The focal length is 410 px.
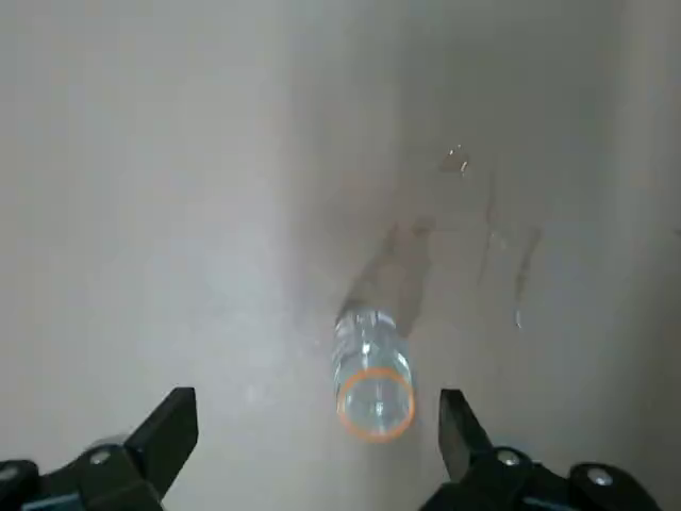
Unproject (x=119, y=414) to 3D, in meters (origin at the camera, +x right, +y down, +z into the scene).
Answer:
(-0.180, 0.124, 0.332)

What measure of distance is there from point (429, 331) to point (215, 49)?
255mm

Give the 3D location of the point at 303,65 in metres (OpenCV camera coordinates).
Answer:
(-0.027, -0.135, 0.284)

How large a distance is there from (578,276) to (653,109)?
0.420 ft

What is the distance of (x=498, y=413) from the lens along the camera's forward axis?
33.2 cm

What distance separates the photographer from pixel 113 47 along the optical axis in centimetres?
28.1

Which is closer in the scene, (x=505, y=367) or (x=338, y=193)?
(x=338, y=193)

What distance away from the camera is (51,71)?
0.931 feet

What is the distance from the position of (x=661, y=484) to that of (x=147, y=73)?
517 mm

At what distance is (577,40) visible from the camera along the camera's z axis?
282 mm

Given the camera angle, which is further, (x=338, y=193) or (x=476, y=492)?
(x=338, y=193)

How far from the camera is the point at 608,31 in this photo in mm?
281

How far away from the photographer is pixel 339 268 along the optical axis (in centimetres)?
31.0

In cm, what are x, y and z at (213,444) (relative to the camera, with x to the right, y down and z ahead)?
(-10.6, 15.0, 33.7)

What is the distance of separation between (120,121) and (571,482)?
32.4 cm

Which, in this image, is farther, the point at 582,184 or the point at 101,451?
the point at 582,184

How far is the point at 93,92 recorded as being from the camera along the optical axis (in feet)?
0.94

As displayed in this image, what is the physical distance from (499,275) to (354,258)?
11.0cm

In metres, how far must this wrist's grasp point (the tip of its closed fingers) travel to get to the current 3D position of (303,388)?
0.18

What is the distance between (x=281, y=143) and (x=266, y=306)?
4.77 inches

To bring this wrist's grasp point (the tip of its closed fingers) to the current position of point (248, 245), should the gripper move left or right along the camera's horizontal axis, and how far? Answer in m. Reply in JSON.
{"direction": "left", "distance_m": 0.061}

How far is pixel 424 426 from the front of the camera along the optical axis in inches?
13.16

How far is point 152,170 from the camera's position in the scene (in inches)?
11.67

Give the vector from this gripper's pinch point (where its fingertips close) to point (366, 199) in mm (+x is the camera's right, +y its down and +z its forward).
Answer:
(26, -96, 145)

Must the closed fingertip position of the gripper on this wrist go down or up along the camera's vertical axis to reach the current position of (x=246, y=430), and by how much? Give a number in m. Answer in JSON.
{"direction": "down", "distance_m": 0.087}
